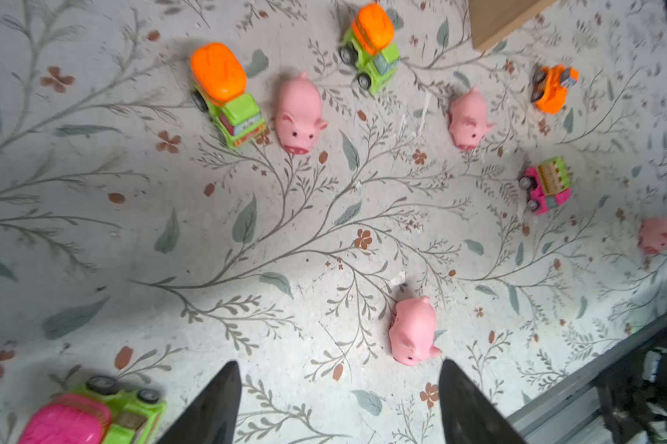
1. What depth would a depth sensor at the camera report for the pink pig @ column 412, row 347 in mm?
207 mm.
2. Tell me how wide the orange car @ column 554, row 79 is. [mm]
39 mm.
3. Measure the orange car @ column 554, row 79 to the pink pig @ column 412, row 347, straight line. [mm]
302 mm.
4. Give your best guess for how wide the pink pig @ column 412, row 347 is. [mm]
35 mm.
